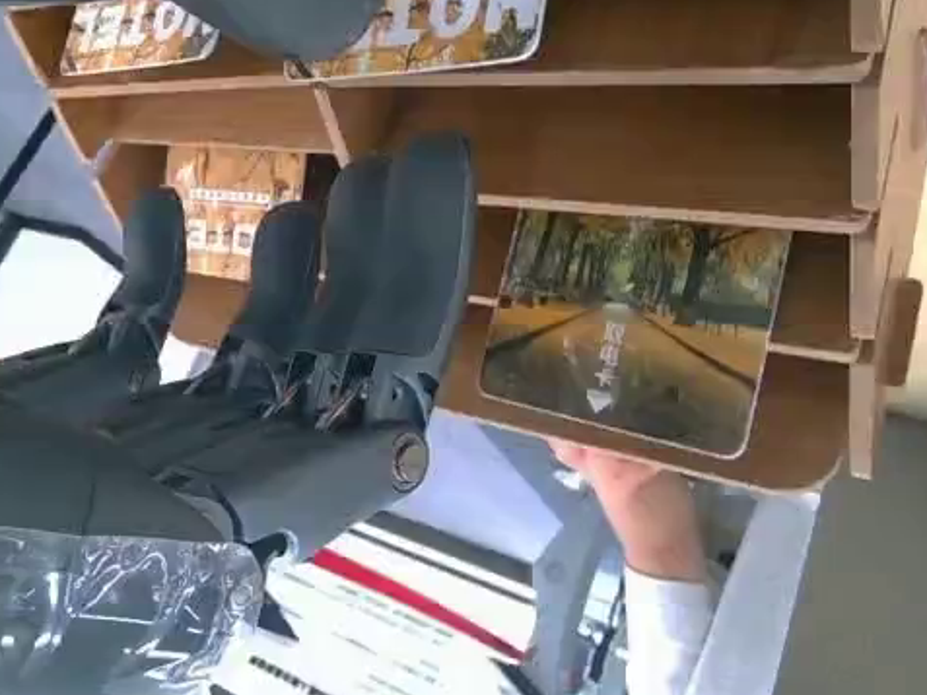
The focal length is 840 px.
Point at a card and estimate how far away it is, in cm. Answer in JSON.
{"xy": [632, 319], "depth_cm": 17.0}
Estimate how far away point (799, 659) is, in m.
0.324
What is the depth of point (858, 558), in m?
0.349
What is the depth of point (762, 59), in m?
0.117
